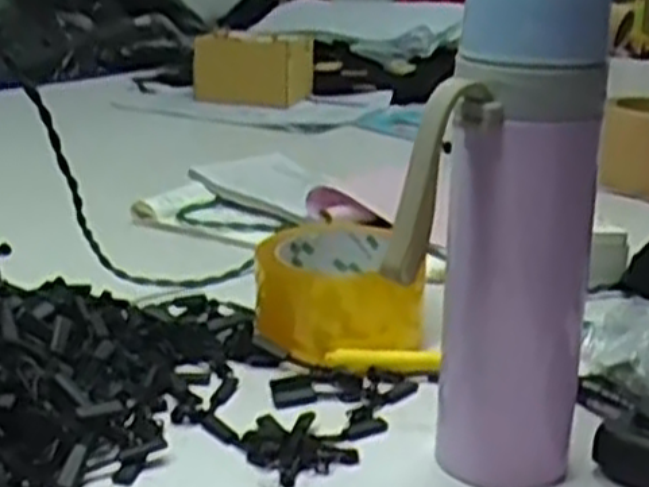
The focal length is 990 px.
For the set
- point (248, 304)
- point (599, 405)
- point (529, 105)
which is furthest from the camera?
point (248, 304)

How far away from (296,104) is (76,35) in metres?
1.354

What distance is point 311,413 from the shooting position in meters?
0.509

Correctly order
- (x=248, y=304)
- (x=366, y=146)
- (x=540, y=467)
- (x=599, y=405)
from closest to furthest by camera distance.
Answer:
(x=540, y=467)
(x=599, y=405)
(x=248, y=304)
(x=366, y=146)

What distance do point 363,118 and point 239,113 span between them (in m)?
0.145

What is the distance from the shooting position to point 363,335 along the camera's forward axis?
589 mm

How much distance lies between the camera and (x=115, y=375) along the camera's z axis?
0.521 metres

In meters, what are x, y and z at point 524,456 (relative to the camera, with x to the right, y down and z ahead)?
(0.094, 0.100, 0.462)

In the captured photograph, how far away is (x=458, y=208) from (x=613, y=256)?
27.1cm

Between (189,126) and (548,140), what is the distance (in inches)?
33.01

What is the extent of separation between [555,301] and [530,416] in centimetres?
5.8

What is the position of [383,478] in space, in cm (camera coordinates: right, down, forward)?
(2.8, 10.9, 45.9)

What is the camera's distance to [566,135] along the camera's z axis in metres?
0.386

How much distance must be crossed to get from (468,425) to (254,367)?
14.7cm

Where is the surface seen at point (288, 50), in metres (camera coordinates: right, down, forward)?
(-0.045, -0.239, 1.223)

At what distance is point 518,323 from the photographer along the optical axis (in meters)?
0.449

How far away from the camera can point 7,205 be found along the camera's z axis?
3.373 ft

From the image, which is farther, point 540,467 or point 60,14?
point 60,14

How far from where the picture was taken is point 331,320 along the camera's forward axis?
0.583 meters

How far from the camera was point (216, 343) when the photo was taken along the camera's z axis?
1.896ft

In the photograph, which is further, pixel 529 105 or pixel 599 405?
pixel 599 405

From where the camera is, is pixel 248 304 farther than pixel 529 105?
Yes

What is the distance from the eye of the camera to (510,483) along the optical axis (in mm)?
458
